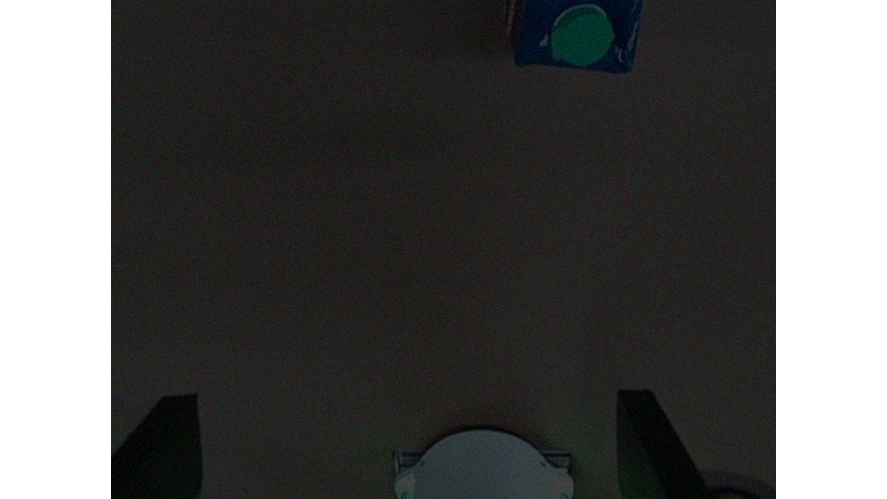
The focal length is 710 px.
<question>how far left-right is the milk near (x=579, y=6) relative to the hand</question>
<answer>79 mm right</answer>
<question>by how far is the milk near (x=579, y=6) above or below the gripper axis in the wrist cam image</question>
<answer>108 mm up</answer>
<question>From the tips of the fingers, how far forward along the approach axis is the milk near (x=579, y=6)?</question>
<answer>approximately 224 mm</answer>
